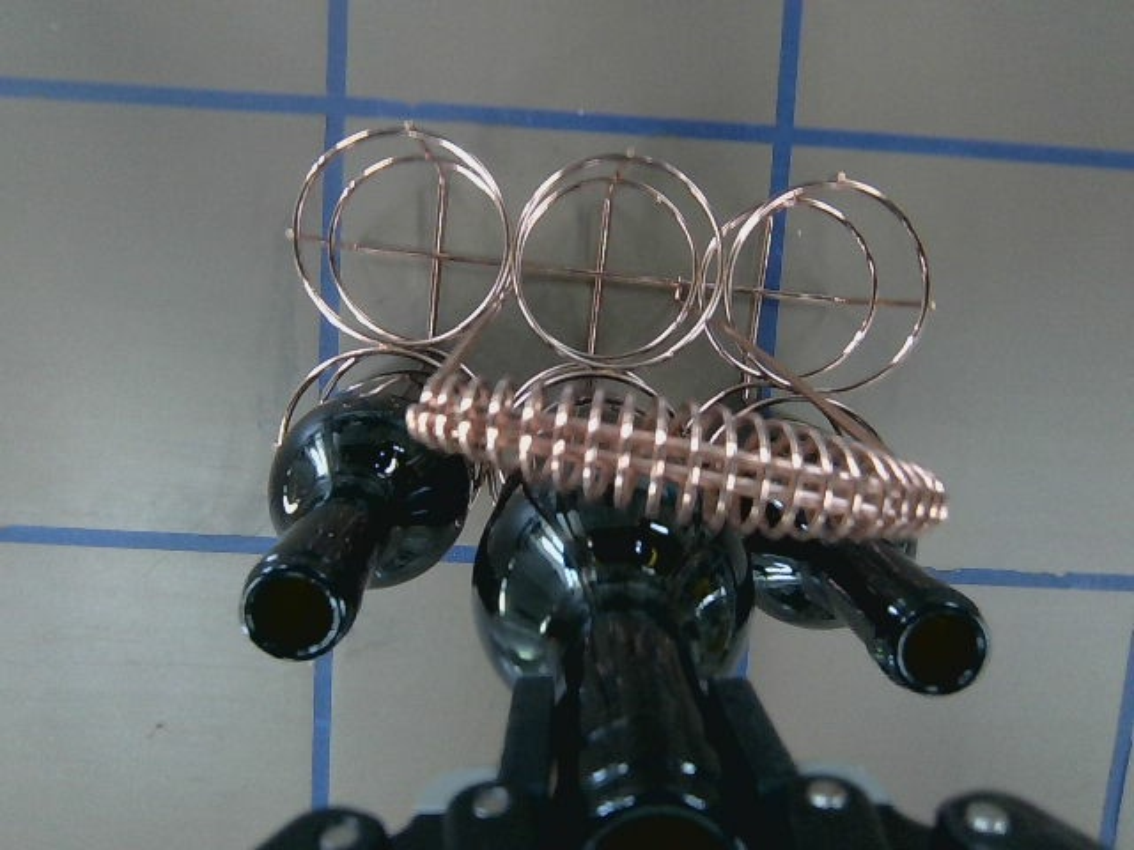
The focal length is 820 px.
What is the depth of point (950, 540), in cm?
47.0
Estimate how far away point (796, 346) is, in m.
0.45
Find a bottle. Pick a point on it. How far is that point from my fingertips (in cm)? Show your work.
Where the fingertips would meet: at (631, 721), depth ≈ 16.0 cm
Bottle: at (348, 447), depth ≈ 28.1 cm
Ahead = object depth − fingertip depth = 28.1 − 16.0 = 12.1 cm
Right of the fingertips ≈ -8.7 cm
Down from the fingertips ≈ -5.0 cm
Distance = √(ahead² + right² + down²) = √(12.1² + (-8.7)² + (-5.0)²) = 15.7 cm
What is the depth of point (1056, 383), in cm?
45.9
